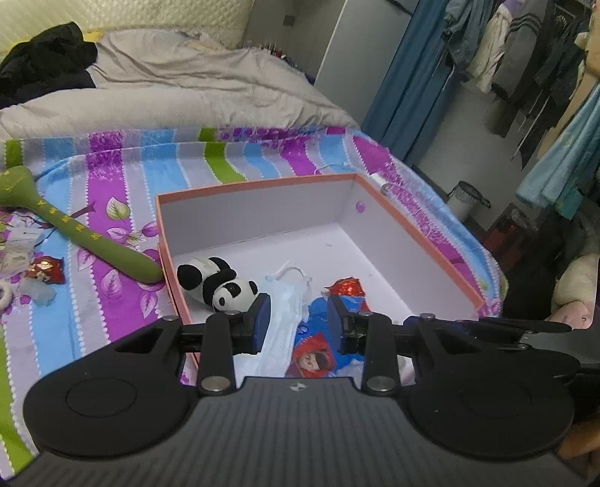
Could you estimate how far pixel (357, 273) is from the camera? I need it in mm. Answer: 479 millimeters.
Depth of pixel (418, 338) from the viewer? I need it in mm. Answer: 88 millimeters.
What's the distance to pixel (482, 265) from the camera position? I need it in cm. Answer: 58.4 centimeters.
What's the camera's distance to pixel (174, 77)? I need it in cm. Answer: 74.5 centimeters.
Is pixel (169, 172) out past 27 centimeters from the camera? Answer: Yes.
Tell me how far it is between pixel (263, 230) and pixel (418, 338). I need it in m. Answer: 0.393 meters.
